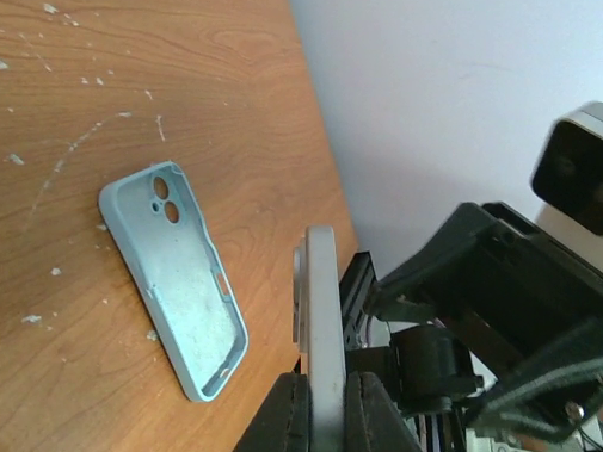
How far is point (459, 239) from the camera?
209mm

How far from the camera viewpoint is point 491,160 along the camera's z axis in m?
0.710

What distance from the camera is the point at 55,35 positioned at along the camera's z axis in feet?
0.858

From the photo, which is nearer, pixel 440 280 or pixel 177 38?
pixel 440 280

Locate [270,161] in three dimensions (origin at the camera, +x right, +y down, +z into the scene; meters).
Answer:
(-0.033, -0.069, 0.505)

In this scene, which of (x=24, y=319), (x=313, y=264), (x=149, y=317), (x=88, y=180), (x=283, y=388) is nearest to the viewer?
(x=283, y=388)

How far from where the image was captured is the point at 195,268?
0.329m

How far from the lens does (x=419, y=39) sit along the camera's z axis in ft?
2.262

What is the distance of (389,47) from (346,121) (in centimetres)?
12.8

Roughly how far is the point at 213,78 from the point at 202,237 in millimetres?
165

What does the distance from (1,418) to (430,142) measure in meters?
0.659

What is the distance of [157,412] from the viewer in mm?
272

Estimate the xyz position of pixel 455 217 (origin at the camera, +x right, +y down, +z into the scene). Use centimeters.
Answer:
(7.3, -0.4, 21.9)

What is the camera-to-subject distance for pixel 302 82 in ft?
2.207

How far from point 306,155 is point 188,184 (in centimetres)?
31.4

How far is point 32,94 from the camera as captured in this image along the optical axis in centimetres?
23.9

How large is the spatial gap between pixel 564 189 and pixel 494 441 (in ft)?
4.572

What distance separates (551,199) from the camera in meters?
0.204

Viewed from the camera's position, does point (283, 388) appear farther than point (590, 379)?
No

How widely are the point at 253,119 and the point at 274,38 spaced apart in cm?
17.4

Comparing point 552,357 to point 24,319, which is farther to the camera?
point 24,319

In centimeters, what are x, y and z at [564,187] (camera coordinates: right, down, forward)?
(11.3, -1.7, 19.6)

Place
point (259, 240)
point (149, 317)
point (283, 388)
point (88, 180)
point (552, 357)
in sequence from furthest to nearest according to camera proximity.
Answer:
1. point (259, 240)
2. point (149, 317)
3. point (88, 180)
4. point (552, 357)
5. point (283, 388)
